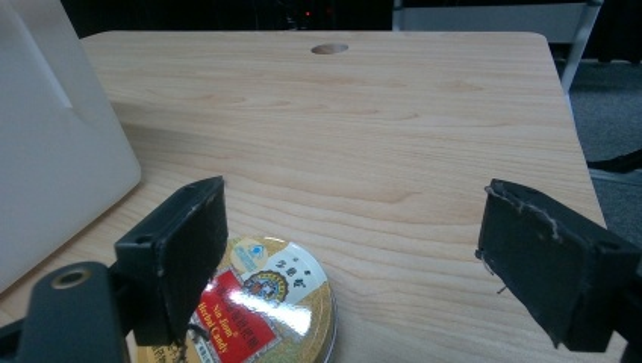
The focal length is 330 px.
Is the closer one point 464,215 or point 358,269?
point 358,269

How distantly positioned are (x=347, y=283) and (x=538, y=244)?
0.299 ft

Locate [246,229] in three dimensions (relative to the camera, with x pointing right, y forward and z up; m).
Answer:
(-0.042, 0.184, -0.027)

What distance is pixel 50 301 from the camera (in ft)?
0.180

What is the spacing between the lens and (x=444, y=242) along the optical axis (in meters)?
0.163

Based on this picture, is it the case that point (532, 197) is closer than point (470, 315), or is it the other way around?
point (532, 197)

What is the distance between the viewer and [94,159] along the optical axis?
0.624 ft

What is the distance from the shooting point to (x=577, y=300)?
2.48 inches

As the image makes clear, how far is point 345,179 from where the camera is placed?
0.211 metres

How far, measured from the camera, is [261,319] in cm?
11.5

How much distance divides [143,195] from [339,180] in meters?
0.130

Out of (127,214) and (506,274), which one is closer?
(506,274)

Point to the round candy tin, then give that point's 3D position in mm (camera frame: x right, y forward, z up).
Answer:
(261, 306), at (-21, 119, -45)

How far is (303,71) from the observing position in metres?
0.371

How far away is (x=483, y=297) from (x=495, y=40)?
0.370 meters

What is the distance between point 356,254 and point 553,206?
9.9 cm

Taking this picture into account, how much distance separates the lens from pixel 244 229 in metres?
0.184

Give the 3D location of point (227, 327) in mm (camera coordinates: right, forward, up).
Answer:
(-32, 114, -51)
